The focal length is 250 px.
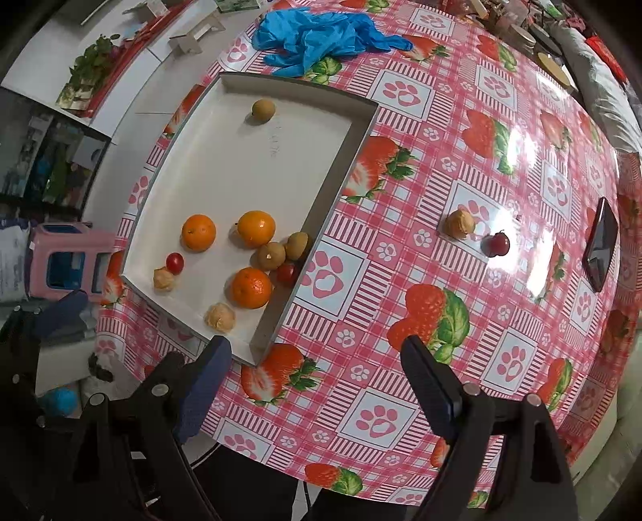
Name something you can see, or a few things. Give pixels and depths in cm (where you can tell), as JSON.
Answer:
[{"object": "pink stool", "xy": [66, 261]}, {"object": "cherry tomato", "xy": [495, 243], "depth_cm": 20.6}, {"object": "husked fruit", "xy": [460, 223], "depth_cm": 20.2}, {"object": "white tray", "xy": [341, 160], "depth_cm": 23.3}, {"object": "black phone", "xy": [601, 242]}]

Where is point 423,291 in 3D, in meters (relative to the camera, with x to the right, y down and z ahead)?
(0.106, 0.017, 0.228)

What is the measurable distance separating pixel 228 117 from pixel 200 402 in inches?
11.84

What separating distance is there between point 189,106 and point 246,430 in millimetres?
405

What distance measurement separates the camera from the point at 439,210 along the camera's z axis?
0.739ft

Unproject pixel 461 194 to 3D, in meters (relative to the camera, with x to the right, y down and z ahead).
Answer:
(0.155, -0.084, 0.222)

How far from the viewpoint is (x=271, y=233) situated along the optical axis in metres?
0.23

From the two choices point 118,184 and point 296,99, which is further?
point 118,184

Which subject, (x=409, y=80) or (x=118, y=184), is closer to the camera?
(x=409, y=80)

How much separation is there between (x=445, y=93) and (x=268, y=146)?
23.8cm

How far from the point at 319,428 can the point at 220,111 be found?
399 millimetres

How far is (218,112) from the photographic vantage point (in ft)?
0.81

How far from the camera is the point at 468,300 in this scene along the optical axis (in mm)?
221

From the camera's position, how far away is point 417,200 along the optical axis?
228mm

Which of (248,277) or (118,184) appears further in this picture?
(118,184)

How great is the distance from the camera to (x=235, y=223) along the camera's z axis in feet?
0.81

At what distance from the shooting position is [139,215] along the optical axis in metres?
0.23

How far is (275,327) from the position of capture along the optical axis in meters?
0.21
